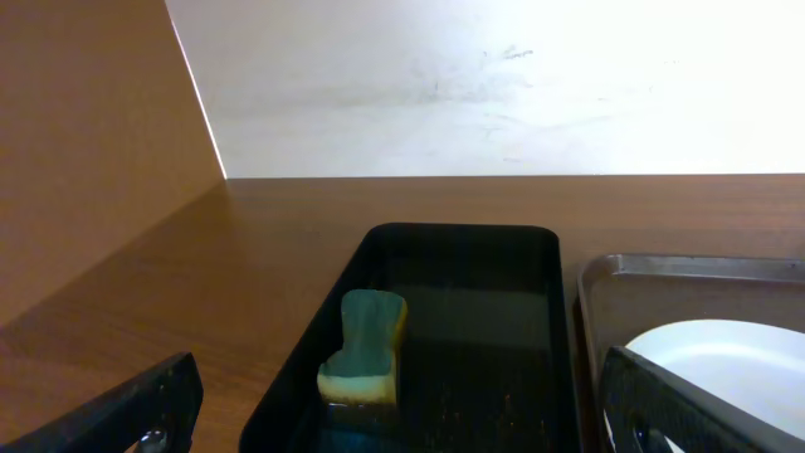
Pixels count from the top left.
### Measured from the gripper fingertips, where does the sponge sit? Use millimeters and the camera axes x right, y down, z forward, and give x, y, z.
(-31, 69, 181)

